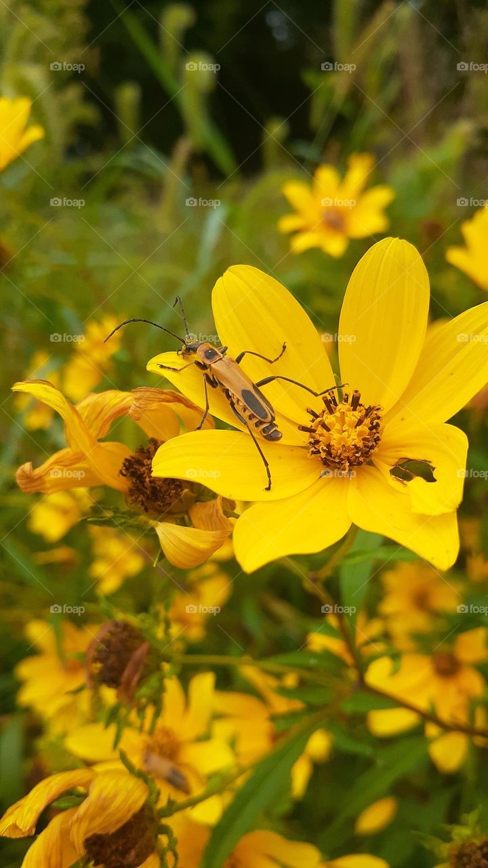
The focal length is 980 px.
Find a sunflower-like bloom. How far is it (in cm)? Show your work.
Location: (129, 467)
Endpoints: (27, 380), (223, 542)
Apparent size = √((223 − 27)² + (542 − 380)²) = 254 px
True size ≈ 3.0 cm
Depth = focal length × true size / apparent size = 980 × 3.0 / 254 = 11.6 cm
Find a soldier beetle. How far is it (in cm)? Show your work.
Location: (230, 383)
Endpoints: (133, 319), (282, 435)
Apparent size = √((282 − 133)² + (435 − 319)²) = 189 px
True size ≈ 2.2 cm
Depth = focal length × true size / apparent size = 980 × 2.2 / 189 = 11.4 cm
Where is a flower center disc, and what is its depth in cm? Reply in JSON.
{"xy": [343, 431], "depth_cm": 12.0}
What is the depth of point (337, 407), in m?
0.122
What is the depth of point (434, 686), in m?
0.161
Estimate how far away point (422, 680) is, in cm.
16.2
